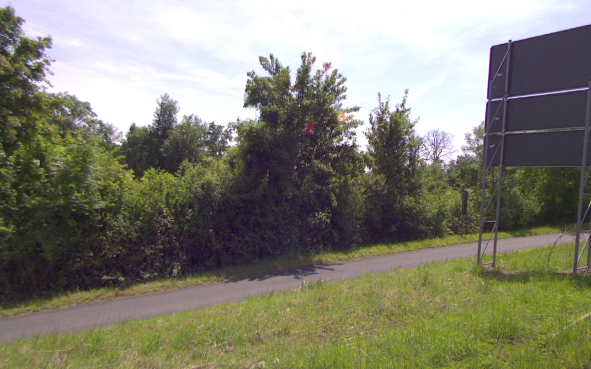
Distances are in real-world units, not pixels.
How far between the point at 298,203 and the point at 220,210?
263cm

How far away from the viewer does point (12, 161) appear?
1097cm

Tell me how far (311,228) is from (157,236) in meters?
5.12

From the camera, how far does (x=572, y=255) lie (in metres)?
10.2

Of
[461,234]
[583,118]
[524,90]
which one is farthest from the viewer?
[461,234]

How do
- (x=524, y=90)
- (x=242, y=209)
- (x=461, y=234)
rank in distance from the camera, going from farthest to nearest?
(x=461, y=234)
(x=242, y=209)
(x=524, y=90)

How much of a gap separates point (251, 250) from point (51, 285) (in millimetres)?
5289

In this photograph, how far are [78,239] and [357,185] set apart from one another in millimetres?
8887

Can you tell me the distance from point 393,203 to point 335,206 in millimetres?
3165

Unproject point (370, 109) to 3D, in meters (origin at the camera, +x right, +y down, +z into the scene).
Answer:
(3.21, -3.07, 19.49)

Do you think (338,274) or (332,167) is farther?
(332,167)

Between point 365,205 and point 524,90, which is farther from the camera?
point 365,205

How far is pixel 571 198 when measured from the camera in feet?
81.7

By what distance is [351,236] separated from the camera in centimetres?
1569

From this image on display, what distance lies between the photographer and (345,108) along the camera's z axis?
15.3 meters

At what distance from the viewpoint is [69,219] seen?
35.2ft

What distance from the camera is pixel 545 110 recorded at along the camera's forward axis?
1016 centimetres

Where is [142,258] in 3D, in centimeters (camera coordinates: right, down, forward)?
(-395, 184, 1158)

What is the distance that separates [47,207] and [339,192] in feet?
31.1

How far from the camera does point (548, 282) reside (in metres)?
7.61

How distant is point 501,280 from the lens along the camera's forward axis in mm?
8448

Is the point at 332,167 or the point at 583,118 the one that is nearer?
the point at 583,118

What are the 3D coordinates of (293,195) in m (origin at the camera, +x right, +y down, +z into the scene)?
(-0.08, 0.36, 14.95)
